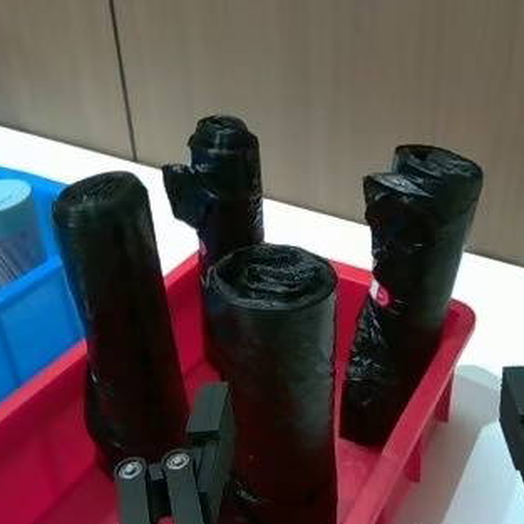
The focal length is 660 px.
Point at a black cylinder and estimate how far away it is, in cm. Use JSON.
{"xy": [133, 392], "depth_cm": 31.4}
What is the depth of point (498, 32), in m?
0.469
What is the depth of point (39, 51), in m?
0.695
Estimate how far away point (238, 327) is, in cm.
22.7
